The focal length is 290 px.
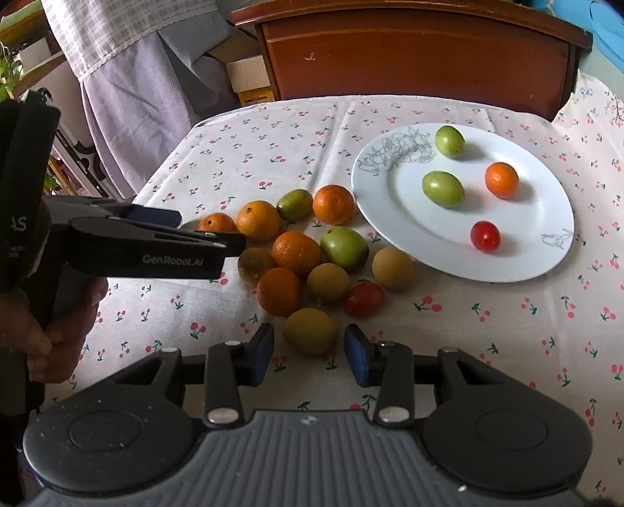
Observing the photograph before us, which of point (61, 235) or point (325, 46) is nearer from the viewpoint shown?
point (61, 235)

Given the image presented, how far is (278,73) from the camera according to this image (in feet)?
1.205

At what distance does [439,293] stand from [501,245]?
0.067m

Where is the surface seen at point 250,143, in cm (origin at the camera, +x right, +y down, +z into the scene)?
(-7.4, -15.2, 34.3)

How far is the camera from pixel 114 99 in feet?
1.470

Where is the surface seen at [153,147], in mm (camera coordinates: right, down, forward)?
(-355, -263, 556)

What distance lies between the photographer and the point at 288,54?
33.5cm

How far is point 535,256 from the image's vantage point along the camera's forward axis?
162 mm

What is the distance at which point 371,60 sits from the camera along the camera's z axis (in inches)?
12.43

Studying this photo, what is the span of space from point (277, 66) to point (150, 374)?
430mm

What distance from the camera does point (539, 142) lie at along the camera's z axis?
0.832ft

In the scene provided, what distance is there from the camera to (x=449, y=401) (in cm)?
5.7

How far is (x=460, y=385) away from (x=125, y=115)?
27.80 inches

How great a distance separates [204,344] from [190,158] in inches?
10.77

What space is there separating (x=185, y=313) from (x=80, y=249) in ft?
0.364

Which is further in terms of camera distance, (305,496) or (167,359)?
(167,359)

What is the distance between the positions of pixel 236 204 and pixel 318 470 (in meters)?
0.257

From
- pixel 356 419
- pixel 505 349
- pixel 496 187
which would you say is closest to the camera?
pixel 356 419

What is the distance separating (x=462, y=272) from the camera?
0.167 meters

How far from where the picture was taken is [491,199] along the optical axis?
210 mm

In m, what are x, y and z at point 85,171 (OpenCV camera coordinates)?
(-0.640, -0.261, 0.618)

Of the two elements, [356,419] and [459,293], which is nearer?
[356,419]

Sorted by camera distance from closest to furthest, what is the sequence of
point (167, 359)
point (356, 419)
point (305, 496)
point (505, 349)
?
point (305, 496) → point (356, 419) → point (167, 359) → point (505, 349)
